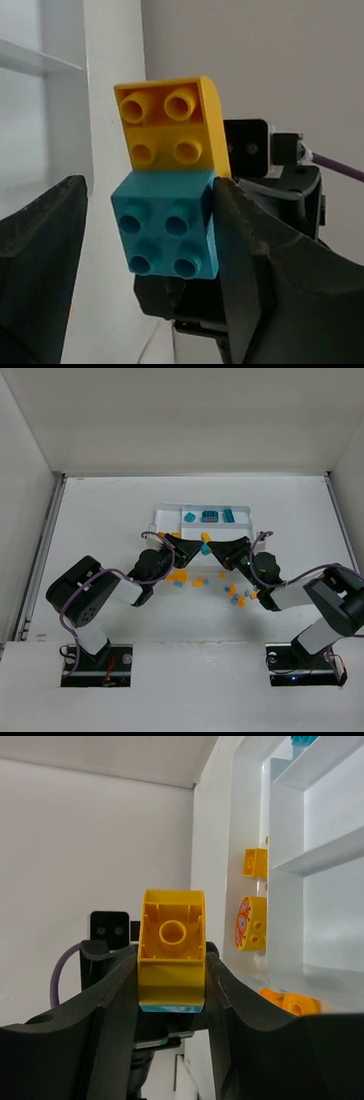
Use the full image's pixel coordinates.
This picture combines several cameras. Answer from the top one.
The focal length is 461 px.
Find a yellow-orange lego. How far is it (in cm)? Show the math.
Location: (170, 124)
Edges: (125, 134), (222, 125)
Size in the image = √((222 - 125)² + (134 - 125)²) = 97 px
Real size ≈ 3.5 cm
Depth = focal length × real size / size in the image = 461 × 3.5 / 97 = 16.6 cm
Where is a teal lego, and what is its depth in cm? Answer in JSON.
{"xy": [166, 225], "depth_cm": 14.8}
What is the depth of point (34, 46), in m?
0.35
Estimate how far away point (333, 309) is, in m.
0.04
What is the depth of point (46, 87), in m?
0.36
